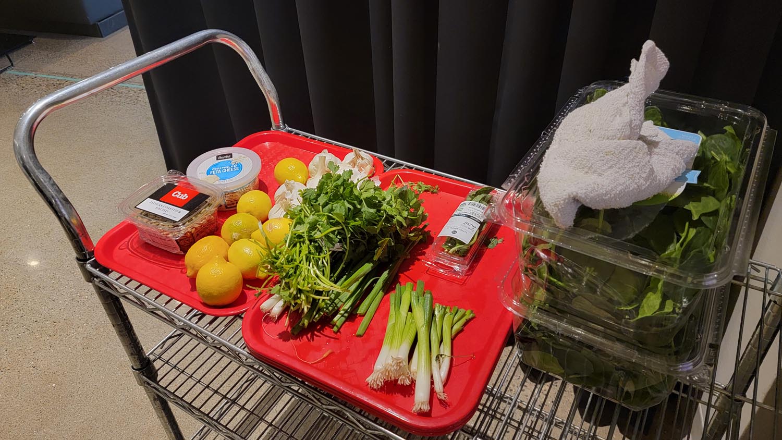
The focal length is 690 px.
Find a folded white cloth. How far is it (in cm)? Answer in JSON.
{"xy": [612, 148], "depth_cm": 71.6}
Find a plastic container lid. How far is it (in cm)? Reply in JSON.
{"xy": [640, 217], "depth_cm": 74.5}
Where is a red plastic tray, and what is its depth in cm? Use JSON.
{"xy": [172, 265], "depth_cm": 109.8}
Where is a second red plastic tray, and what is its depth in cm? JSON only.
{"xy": [366, 347], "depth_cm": 95.3}
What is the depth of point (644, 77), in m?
0.748
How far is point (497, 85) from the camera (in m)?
1.469
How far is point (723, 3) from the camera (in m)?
1.144
